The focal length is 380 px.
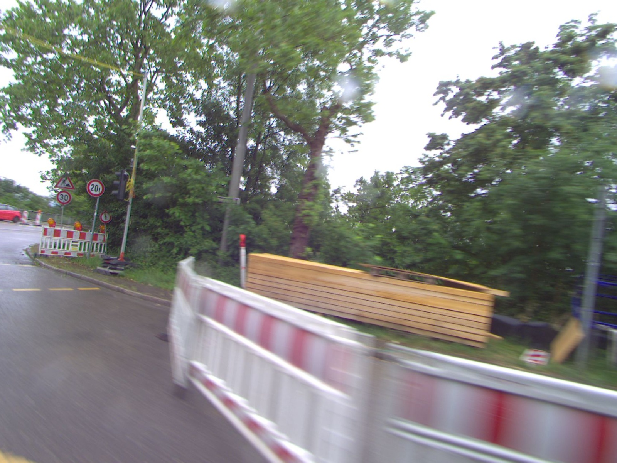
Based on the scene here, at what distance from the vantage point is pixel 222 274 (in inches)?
409

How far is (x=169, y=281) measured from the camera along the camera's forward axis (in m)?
10.5

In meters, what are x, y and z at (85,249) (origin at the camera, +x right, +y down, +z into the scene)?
(-8.76, 0.68, 14.46)

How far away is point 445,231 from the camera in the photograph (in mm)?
13276

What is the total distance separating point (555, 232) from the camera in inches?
323

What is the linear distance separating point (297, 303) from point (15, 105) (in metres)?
11.1

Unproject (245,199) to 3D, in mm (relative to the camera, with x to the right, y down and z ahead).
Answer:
(-2455, -1176, 14512)

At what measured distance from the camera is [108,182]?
12429mm

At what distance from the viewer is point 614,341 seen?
6.88 meters

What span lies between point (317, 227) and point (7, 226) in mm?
30198

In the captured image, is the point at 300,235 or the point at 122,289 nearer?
the point at 122,289

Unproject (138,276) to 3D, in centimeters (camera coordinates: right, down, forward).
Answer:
(-497, 125, 1083)

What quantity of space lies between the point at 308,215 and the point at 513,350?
5520mm

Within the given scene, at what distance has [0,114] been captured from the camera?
43.1ft

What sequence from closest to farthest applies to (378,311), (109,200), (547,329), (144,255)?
(378,311) < (547,329) < (144,255) < (109,200)

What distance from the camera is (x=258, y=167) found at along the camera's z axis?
1648cm

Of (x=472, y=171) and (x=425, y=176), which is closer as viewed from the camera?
(x=472, y=171)

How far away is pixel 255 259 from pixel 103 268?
5931 millimetres

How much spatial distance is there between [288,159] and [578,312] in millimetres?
11666

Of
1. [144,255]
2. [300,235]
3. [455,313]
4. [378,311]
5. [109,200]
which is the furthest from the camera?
[109,200]

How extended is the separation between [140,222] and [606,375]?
1248cm

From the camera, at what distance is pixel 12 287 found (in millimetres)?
7350
